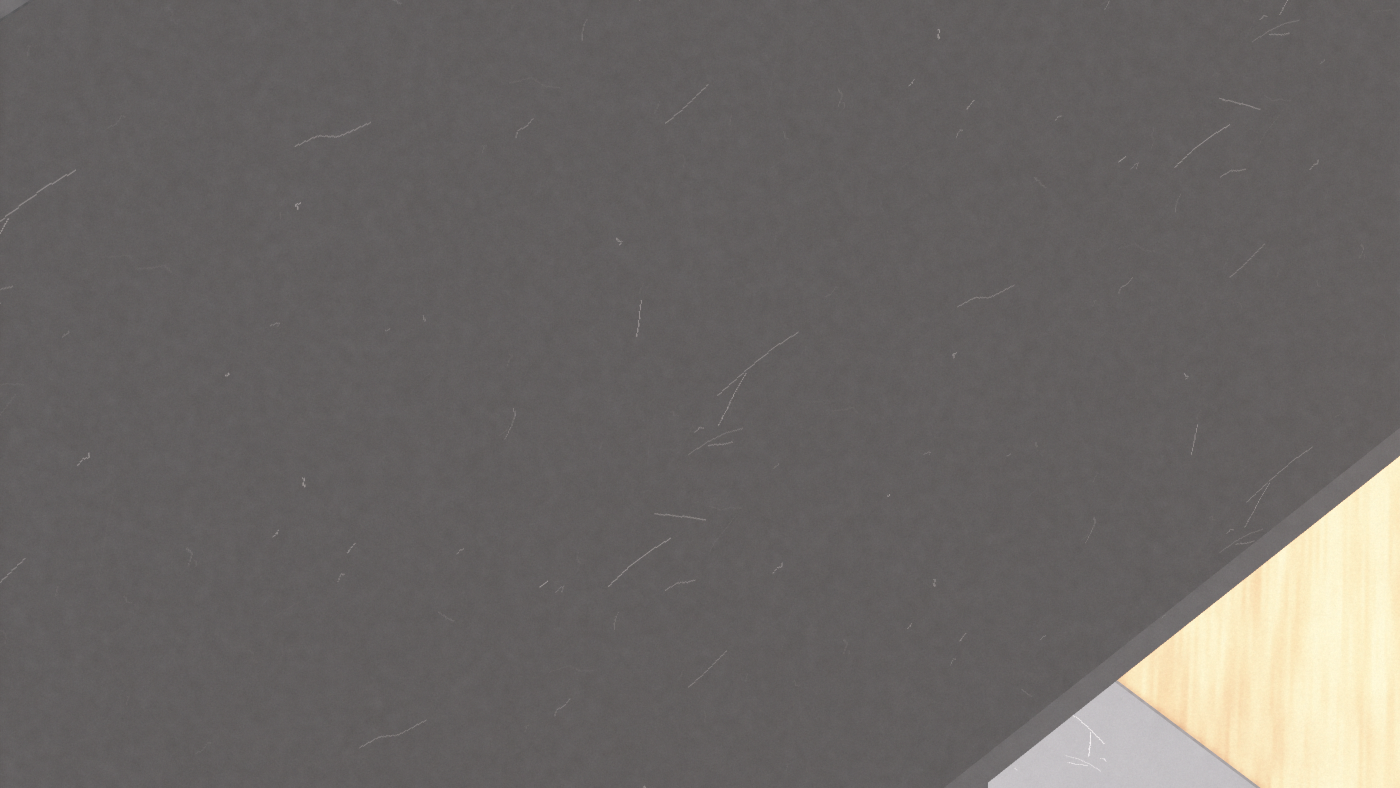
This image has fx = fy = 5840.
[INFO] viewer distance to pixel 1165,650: 138 cm
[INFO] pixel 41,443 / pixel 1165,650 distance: 50 cm
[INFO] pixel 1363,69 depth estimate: 118 cm
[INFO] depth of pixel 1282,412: 124 cm
